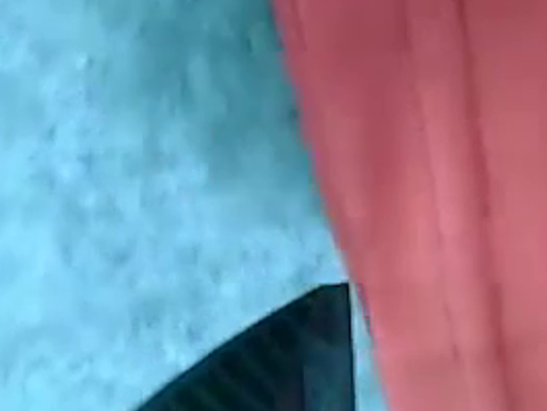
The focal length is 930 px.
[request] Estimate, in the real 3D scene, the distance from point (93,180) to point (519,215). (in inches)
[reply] Between point (93,180) and point (519,215), the distance is 2.3 inches.
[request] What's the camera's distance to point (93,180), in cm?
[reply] Point (93,180) has a depth from the camera of 12.9 centimetres.
